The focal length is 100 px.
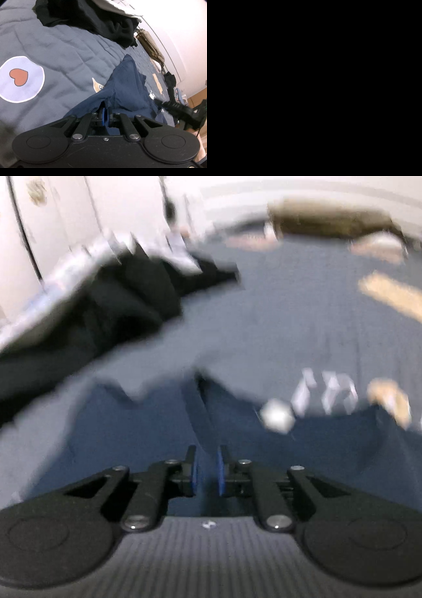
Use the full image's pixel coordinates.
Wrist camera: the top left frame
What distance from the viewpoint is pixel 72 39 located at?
0.18 meters

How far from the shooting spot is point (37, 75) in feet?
0.33

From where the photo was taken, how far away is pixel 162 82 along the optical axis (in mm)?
1053

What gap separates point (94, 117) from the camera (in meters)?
0.10

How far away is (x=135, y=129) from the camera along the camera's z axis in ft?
0.23

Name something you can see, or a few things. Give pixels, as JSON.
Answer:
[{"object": "navy garment", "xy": [124, 89]}, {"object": "red heart", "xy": [19, 77]}]

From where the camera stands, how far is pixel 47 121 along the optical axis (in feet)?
0.29

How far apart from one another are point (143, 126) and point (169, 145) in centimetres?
3.1

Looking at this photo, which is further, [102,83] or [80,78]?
[102,83]

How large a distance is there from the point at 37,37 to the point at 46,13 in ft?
0.24

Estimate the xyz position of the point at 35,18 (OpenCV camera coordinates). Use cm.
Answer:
(-14.7, -13.8, 12.3)

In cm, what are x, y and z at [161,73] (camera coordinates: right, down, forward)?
(93.3, -18.6, 142.0)

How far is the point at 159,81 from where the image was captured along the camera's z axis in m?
0.87

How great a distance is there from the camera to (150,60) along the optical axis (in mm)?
1164

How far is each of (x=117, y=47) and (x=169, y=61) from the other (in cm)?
152.3

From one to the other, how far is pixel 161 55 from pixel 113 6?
4.274 ft

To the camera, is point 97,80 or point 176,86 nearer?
point 97,80

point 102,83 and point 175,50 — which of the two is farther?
point 175,50
